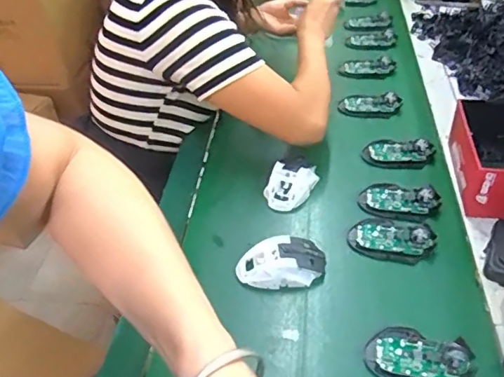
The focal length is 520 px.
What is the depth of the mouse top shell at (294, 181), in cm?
82.2
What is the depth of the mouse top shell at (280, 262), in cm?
69.9
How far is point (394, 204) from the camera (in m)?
0.78
